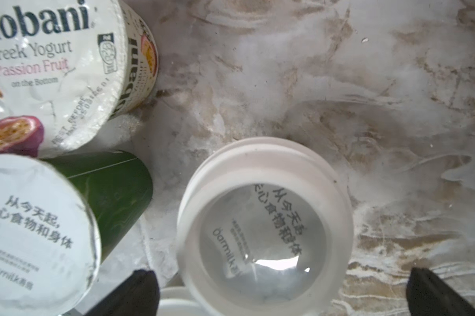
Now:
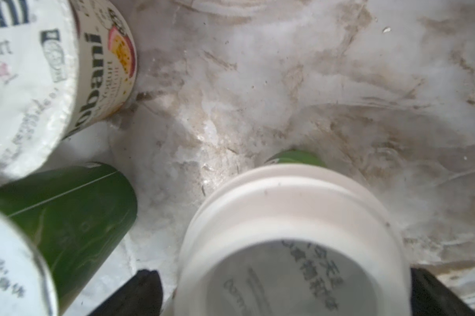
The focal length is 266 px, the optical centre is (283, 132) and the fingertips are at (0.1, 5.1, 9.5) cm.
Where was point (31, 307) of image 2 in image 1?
[77, 256]
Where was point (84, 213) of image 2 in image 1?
[116, 186]
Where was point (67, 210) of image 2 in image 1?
[104, 181]
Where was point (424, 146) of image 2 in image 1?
[397, 136]
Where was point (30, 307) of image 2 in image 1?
[75, 256]
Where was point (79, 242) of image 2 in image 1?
[113, 207]
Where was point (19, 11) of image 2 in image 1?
[81, 19]
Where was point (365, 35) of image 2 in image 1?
[347, 44]
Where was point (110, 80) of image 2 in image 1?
[140, 76]
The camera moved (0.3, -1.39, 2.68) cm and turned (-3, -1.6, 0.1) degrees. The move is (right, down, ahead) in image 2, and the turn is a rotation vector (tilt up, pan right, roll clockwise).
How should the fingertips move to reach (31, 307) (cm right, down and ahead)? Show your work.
Match in image 1: (77, 256)
Lens distortion: small
Corrected for the turn = (77, 256) rotated by (3, 1.6, -0.1) degrees = (93, 237)
Shift in y = 237 - 307 = -70 px
Pixels from centre = 237 - 132 = 105 px
Depth = (focal length * move down - pixels from centre * move ahead) / shift = (266 * (-1.39) - 105 * 2.68) / (-70) = (-369.74 - 281.4) / (-70) = -651.14 / (-70) = 9.3 cm
Right of the camera ~ -8.9 cm
Down from the camera ~ 5.8 cm
From the fingertips = (right, down, depth) - fingertips = (-8.9, 5.8, 9.3) - (0.1, 5.1, 9.5) = (-9.0, 0.7, -0.2) cm
Between the fingers? no
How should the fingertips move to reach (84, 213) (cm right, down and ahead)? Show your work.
Match in image 1: (116, 186)
Lens distortion: small
Corrected for the turn = (116, 186) rotated by (3, 1.6, -0.1) degrees = (128, 171)
Shift in x = 128 - 84 = 44 px
Pixels from centre = 128 - 283 = -155 px
Depth = (focal length * move right - pixels from centre * move ahead) / shift = (266 * 0.3 - (-155) * 2.68) / 44 = (79.8 - (-415.4)) / 44 = 495.2 / 44 = 11.3 cm
Right of the camera ~ -8.5 cm
Down from the camera ~ 3.2 cm
From the fingertips = (right, down, depth) - fingertips = (-8.5, 3.2, 11.3) - (0.1, 5.1, 9.5) = (-8.6, -1.9, 1.8) cm
Between the fingers? no
